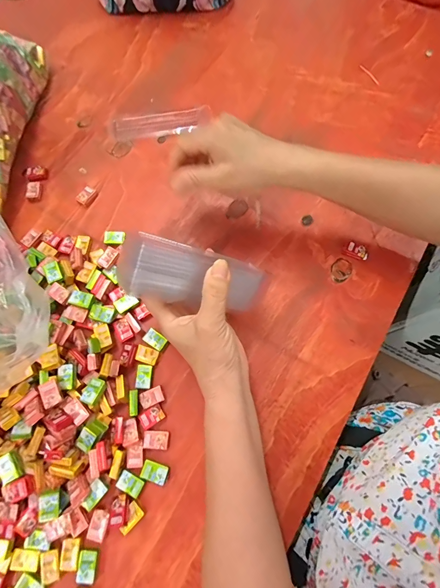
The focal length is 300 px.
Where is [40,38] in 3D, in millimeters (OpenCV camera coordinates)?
(-293, -417, 487)

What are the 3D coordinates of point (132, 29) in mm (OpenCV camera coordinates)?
(-144, -432, 489)

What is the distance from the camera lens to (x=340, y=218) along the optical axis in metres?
0.381

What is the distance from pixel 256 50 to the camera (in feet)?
1.563

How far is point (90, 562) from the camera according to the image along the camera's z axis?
27.6 centimetres

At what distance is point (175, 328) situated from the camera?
26.6cm

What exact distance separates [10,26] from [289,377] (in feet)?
2.301

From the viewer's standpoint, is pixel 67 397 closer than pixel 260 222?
Yes

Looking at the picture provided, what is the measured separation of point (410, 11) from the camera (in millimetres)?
487

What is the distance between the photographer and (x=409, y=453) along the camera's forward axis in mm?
241

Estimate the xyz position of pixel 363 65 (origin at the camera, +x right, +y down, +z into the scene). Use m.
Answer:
(0.221, -0.353, 0.461)

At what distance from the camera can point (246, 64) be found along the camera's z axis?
46.8cm

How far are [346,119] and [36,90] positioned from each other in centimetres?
45.3

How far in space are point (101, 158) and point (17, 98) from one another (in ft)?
0.409

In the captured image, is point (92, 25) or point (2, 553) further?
point (92, 25)

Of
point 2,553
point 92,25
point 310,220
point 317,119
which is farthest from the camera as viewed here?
point 92,25

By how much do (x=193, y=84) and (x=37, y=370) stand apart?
0.452 meters

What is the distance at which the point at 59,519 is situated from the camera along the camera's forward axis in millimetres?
277

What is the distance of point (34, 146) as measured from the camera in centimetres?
42.9

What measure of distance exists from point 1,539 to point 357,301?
431mm

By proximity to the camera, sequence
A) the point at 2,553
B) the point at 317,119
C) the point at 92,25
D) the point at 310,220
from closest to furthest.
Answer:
1. the point at 2,553
2. the point at 310,220
3. the point at 317,119
4. the point at 92,25

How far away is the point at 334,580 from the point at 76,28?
2.545 feet
